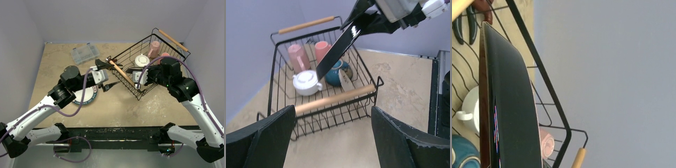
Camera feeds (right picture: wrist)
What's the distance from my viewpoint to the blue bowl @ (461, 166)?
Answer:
Looks like 36.0cm.
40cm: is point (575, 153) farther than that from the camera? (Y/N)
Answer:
Y
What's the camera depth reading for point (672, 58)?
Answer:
Approximately 54.6cm.
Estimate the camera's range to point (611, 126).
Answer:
Roughly 62.3cm from the viewpoint.
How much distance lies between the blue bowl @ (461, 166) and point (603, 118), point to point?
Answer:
About 39.0cm.
